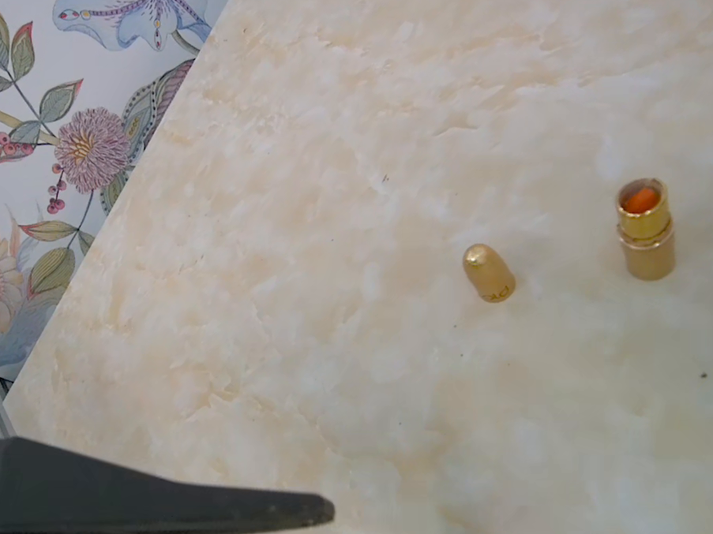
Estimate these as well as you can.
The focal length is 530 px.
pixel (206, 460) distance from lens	35.9 cm.
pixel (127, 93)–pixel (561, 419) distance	52.7 cm.
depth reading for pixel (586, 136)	33.0 cm.
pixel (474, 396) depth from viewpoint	29.7 cm.
